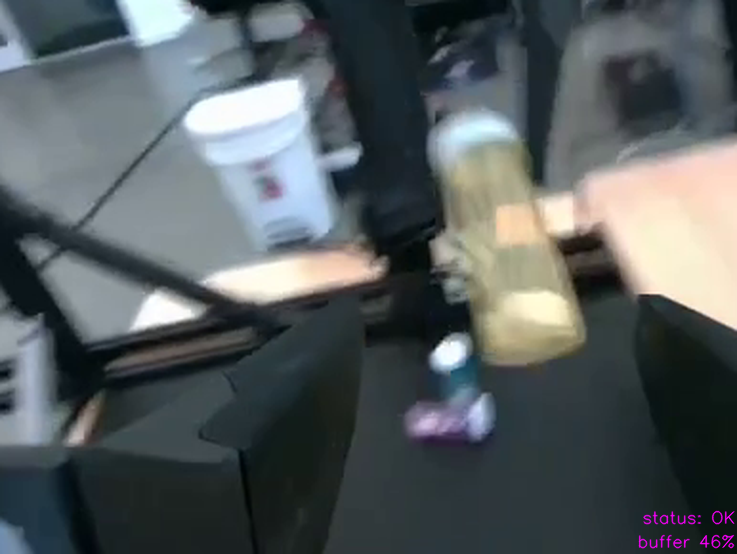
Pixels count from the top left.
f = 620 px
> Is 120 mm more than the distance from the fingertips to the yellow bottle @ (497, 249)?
Yes
